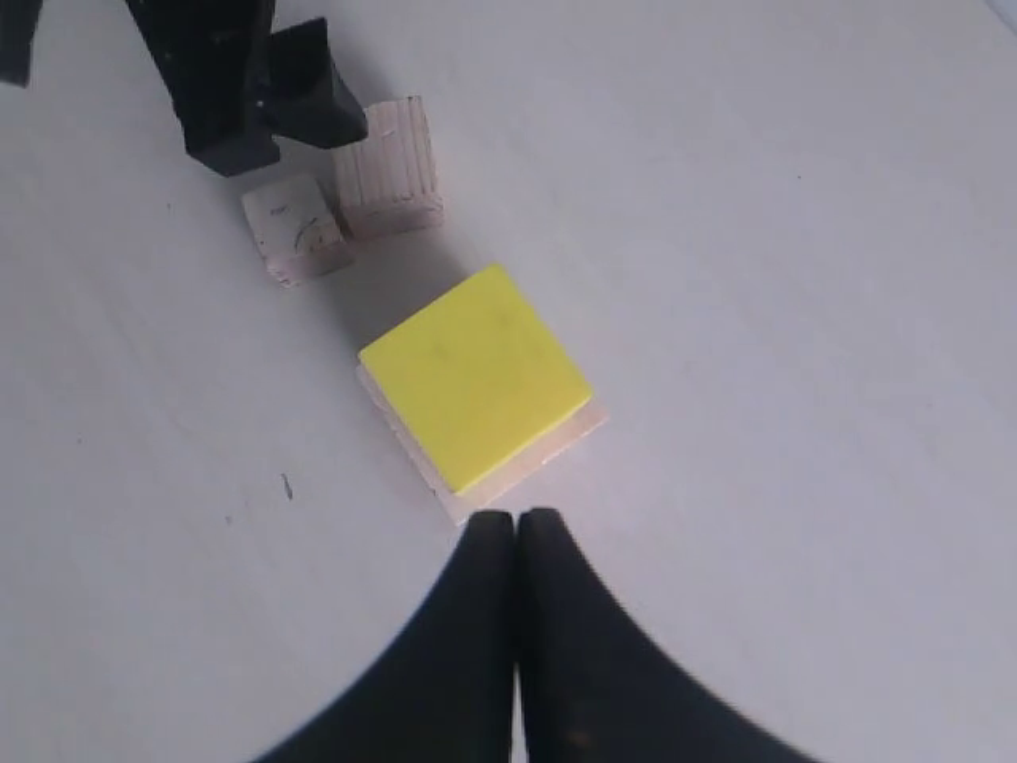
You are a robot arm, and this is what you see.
real length of the large pale wood cube at x=386, y=178	2.6 in.
required jaw opening for the large pale wood cube at x=386, y=178	1.9 in.
the large pale wood cube at x=386, y=178 camera depth	15.1 in.
